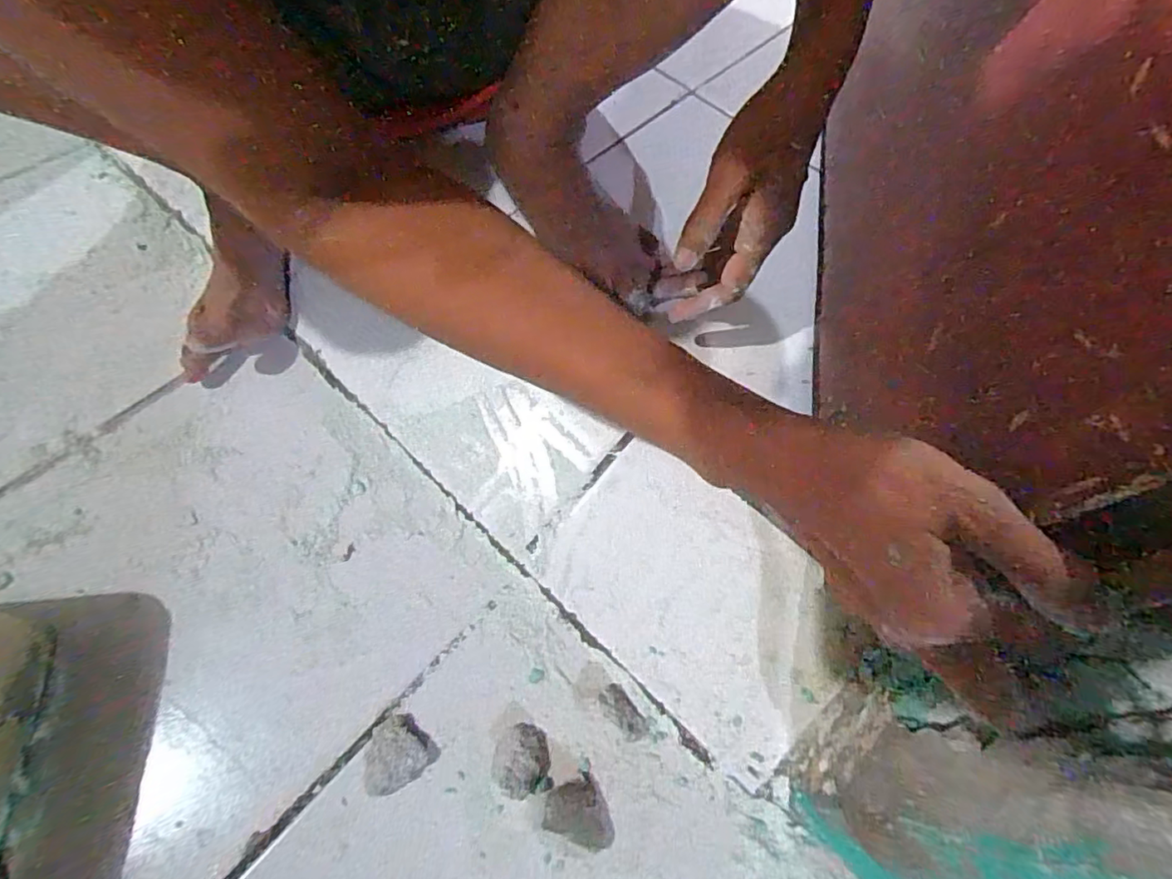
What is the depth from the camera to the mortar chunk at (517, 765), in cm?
32.4
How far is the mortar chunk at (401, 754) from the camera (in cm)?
32.3
